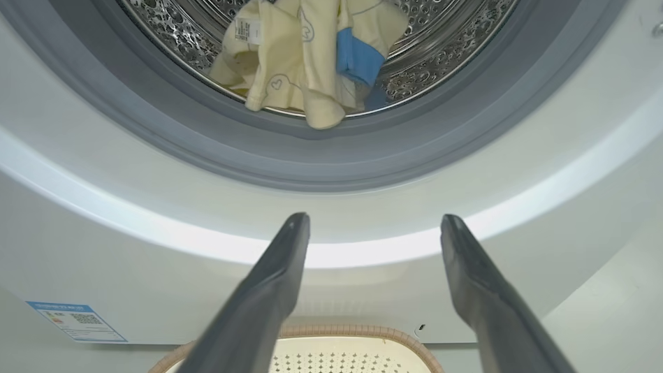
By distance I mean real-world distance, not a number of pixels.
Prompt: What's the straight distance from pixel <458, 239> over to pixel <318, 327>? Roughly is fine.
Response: 12 inches

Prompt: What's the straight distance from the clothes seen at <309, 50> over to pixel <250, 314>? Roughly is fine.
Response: 9 inches

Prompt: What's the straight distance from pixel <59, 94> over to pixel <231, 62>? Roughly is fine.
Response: 5 inches

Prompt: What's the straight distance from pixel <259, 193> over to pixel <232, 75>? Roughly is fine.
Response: 5 inches

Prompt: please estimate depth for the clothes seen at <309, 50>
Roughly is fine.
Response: 10 inches

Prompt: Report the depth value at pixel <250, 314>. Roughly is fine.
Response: 3 inches

